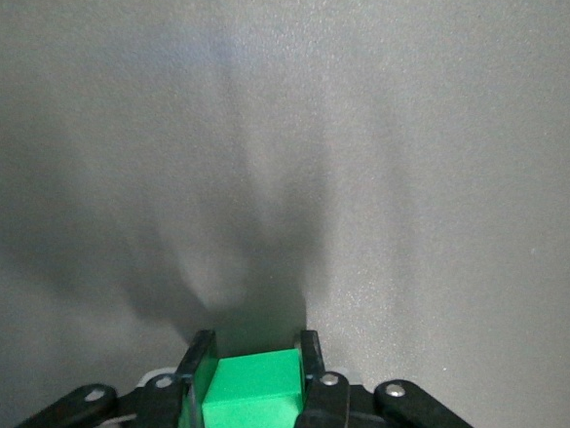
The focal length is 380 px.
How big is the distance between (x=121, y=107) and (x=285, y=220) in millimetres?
76

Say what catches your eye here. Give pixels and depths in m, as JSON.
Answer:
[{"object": "green cube", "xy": [251, 398], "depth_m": 0.122}]

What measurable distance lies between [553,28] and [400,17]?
61 millimetres

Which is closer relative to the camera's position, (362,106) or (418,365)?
(362,106)

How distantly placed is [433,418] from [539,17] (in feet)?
0.492

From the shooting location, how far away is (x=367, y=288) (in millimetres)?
164

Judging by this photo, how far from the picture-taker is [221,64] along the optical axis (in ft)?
0.463

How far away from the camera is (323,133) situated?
149 millimetres

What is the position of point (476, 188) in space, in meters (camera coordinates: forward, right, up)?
(0.158, 0.080, 0.011)

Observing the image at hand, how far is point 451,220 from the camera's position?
160 mm

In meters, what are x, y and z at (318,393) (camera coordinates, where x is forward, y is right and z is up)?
(0.109, 0.010, -0.052)

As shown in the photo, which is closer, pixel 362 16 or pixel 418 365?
pixel 362 16

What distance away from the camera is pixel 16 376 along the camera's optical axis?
159 millimetres

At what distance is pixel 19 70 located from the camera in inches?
5.36

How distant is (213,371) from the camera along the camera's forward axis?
147 millimetres

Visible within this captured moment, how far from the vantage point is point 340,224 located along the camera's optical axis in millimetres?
157

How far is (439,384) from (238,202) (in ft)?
0.421
